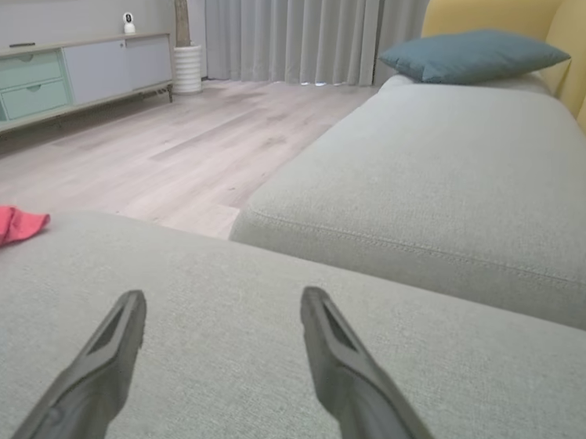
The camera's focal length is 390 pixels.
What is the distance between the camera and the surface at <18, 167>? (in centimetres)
The surface at <18, 167> sits about 177.2cm away.
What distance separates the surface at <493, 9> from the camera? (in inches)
Estimated at 94.9in.
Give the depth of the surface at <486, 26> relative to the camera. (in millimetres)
It's 2441mm away.
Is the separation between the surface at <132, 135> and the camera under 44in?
No.
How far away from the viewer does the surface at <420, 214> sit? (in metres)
Estimated at 0.567m.
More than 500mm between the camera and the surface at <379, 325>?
No.
